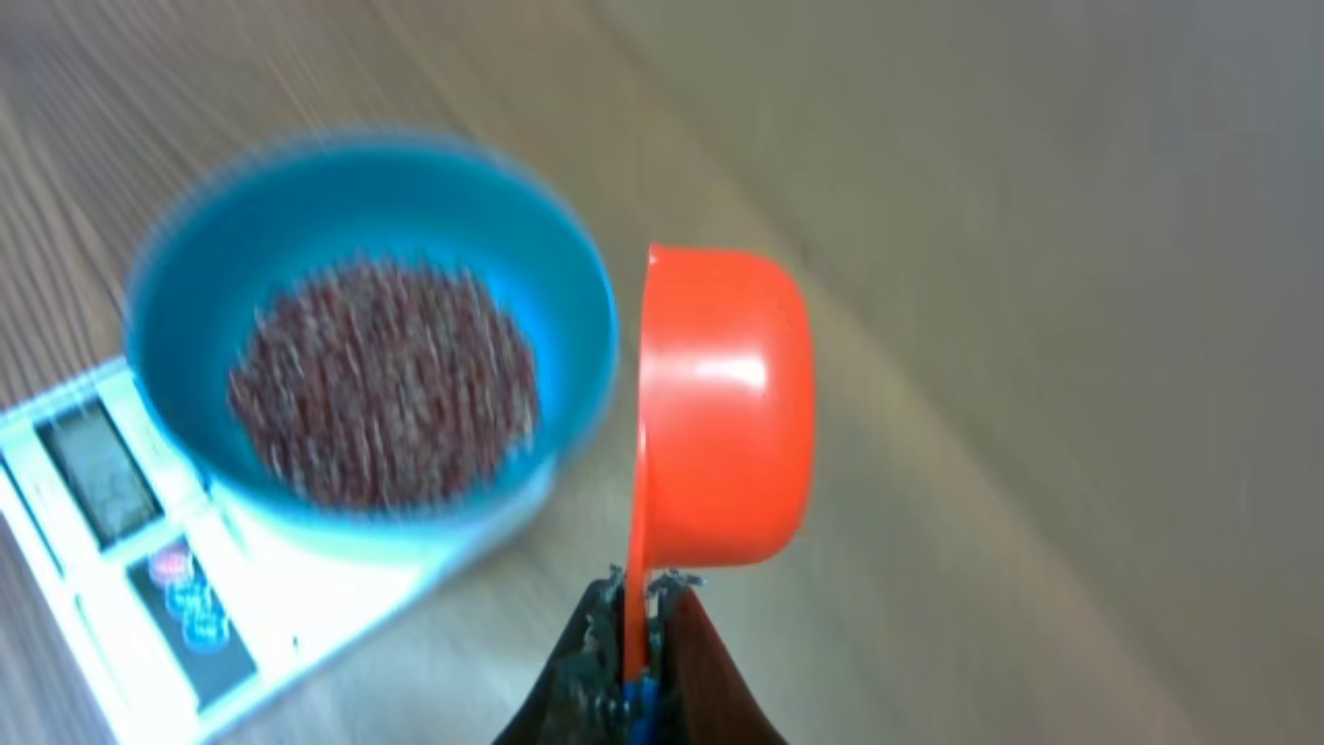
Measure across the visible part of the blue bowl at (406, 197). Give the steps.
Real size ≈ 16.6 cm
Opposite edges: (129, 329), (617, 329)
Apparent size = 617 − 129 = 488 px
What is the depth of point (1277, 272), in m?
0.280
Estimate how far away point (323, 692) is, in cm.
27.2
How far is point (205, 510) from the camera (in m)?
0.271
